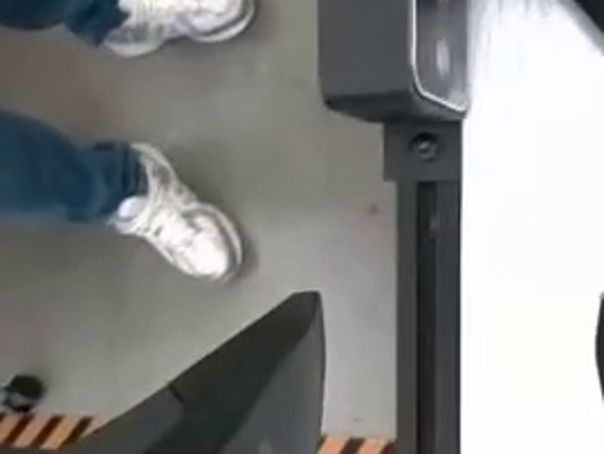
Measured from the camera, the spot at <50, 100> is 1276 millimeters away.
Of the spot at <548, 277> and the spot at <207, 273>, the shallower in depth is the spot at <548, 277>.
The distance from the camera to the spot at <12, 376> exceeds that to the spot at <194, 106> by 197 millimeters.
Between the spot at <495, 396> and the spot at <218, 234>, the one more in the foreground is the spot at <495, 396>.
